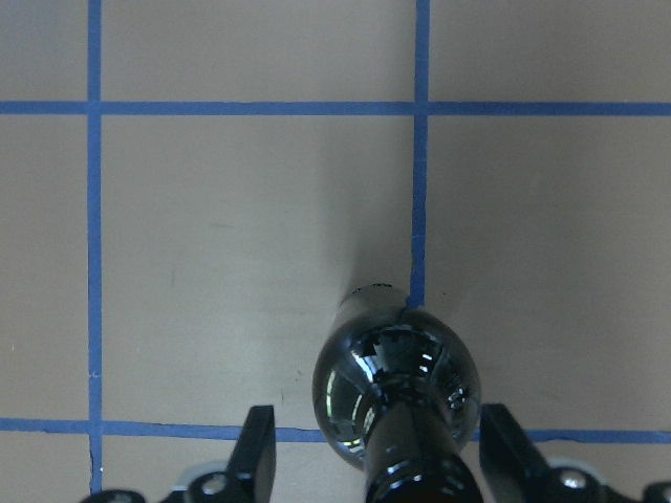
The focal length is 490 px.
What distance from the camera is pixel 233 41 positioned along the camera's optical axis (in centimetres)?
35.3

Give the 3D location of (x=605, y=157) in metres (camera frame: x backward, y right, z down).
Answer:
(-0.351, 0.193, -0.069)

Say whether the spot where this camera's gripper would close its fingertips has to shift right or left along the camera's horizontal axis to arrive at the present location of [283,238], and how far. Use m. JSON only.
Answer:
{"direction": "left", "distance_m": 0.053}

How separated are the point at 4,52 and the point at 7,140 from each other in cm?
6.5

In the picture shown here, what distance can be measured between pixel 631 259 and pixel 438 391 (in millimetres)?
247

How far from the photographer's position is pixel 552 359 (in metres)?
0.359

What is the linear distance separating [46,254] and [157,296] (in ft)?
0.291

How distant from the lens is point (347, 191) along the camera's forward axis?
0.356 meters

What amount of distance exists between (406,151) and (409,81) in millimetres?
50

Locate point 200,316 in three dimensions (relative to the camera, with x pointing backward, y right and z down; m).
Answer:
(-0.362, -0.102, 0.047)

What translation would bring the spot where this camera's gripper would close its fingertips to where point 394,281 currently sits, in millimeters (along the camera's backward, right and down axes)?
(-198, 29, -37)

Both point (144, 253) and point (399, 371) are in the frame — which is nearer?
point (399, 371)

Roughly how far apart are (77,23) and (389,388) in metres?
0.350

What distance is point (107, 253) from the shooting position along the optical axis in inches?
14.21

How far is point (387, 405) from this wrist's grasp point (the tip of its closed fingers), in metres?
0.008

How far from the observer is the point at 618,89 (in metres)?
0.349

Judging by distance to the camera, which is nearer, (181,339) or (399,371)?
(399,371)

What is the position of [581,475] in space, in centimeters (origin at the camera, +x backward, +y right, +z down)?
(-10.7, 5.4, 4.9)

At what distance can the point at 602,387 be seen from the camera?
0.359 meters

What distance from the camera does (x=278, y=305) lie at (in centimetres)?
36.0

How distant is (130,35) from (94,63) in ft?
0.110

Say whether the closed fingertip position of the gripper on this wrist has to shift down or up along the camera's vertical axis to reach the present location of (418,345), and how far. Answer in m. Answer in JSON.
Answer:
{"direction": "up", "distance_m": 0.021}

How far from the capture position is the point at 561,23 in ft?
1.141

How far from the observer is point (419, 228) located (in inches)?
14.02
